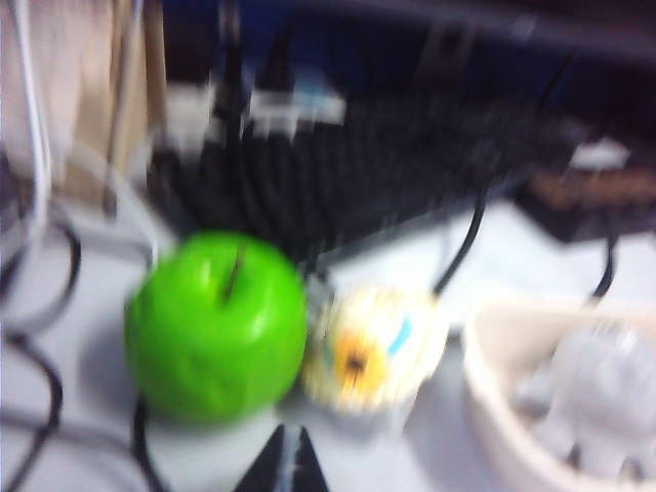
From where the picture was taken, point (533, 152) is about 48.1 centimeters away.
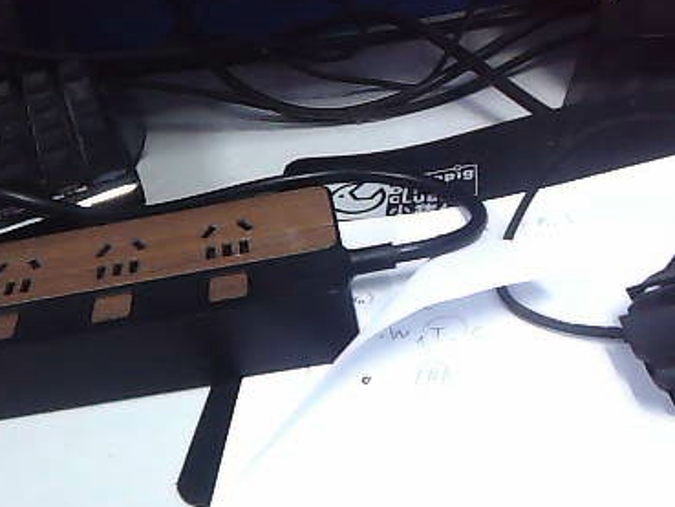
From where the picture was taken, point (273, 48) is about 50.3 centimeters away.
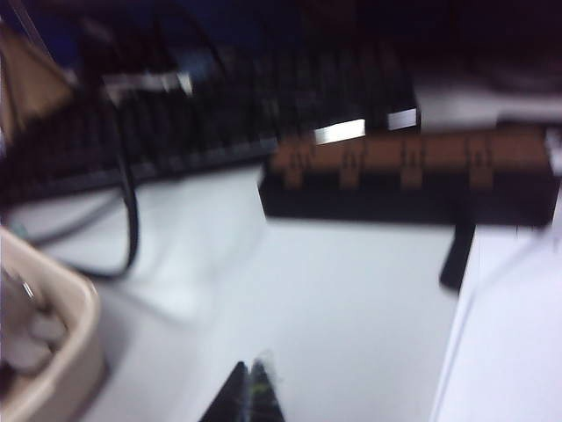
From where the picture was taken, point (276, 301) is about 25.5 centimeters away.
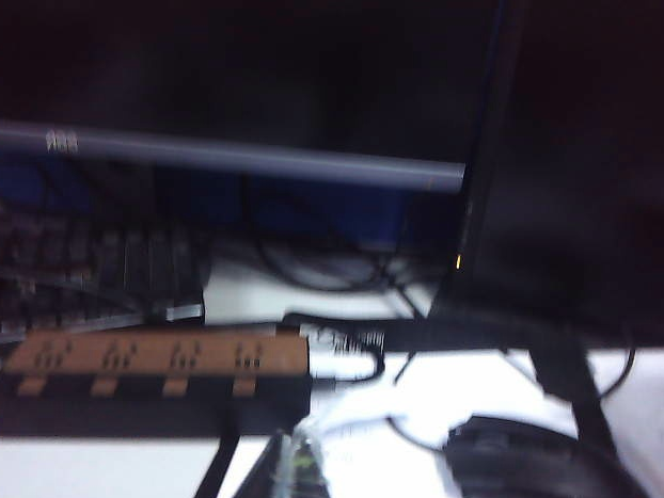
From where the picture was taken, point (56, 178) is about 54.4 centimeters away.
